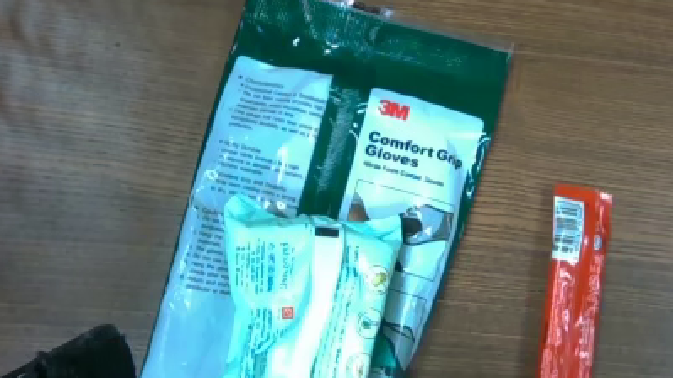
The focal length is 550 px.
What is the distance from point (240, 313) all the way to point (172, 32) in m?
0.147

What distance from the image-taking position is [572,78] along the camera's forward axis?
0.284 m

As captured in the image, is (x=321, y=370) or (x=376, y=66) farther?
(x=376, y=66)

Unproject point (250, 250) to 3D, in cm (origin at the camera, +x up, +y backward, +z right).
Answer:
(-2.6, -24.3, -3.6)

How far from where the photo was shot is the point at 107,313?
0.284m

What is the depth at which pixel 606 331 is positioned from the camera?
0.275 metres

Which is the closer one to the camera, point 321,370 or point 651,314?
point 321,370

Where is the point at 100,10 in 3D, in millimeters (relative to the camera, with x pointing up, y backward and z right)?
(91, -294, -119)

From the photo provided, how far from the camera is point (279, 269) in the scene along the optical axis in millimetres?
242

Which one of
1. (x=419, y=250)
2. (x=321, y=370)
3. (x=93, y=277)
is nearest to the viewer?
(x=321, y=370)

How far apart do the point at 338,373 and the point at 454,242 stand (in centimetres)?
8.3

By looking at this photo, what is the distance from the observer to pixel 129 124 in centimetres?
29.0

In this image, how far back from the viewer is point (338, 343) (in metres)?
0.242

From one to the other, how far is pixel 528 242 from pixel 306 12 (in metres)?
0.167

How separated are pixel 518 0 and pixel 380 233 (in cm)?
15.1

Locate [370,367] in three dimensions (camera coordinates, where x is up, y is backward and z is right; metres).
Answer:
(-0.082, -0.258, 0.016)

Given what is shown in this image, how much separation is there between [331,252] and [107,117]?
0.449ft

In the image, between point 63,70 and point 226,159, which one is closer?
point 226,159

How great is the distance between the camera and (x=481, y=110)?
275 millimetres

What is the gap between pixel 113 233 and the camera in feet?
0.939

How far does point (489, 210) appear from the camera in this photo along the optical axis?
0.922ft

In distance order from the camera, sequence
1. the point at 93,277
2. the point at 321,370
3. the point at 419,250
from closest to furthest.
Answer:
the point at 321,370 < the point at 419,250 < the point at 93,277

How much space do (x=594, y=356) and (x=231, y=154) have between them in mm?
212
